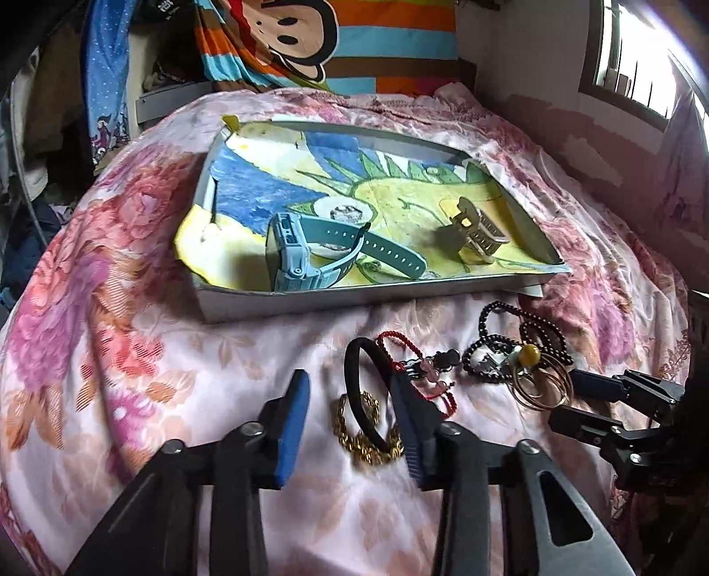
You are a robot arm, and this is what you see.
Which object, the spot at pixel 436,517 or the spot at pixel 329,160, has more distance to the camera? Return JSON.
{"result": "spot at pixel 329,160"}
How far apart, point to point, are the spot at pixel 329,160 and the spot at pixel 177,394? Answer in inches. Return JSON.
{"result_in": 11.0}
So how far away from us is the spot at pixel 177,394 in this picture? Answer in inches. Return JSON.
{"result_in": 4.5}
